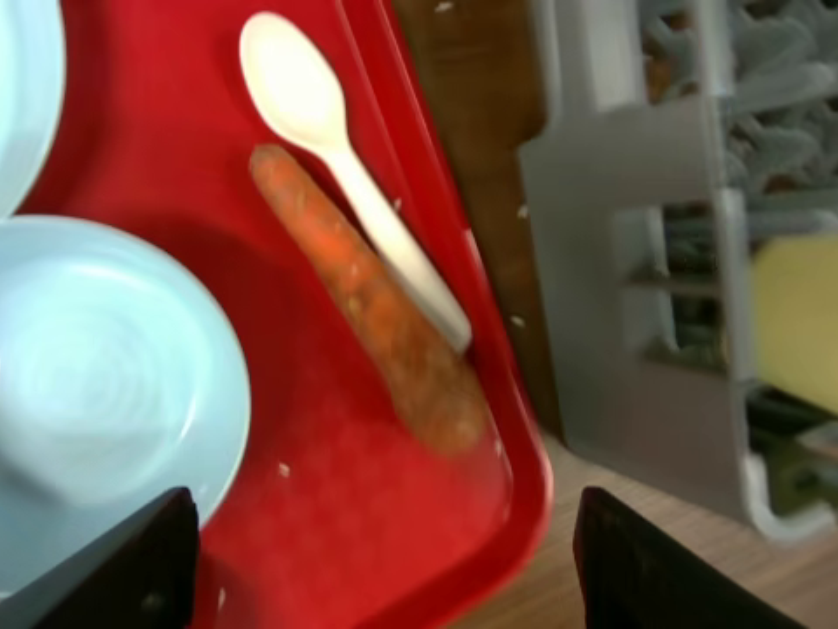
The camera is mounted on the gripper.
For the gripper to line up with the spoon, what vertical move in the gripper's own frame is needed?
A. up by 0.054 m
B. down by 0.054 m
A
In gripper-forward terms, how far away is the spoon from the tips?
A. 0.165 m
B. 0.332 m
A
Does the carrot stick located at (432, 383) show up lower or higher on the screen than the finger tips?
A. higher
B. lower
A
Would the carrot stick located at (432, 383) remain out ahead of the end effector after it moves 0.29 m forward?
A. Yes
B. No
B
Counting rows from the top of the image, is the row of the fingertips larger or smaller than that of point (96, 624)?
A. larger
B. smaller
B
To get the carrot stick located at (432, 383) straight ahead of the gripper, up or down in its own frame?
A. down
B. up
A
